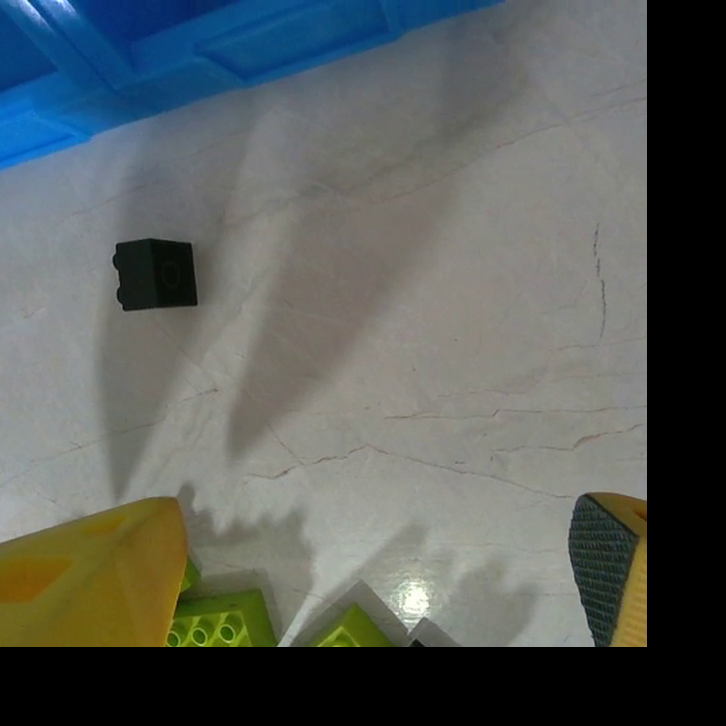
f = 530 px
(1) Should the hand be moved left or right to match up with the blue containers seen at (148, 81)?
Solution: left
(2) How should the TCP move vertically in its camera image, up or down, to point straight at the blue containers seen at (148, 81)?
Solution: up
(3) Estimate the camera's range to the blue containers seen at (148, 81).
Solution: 20.8 centimetres
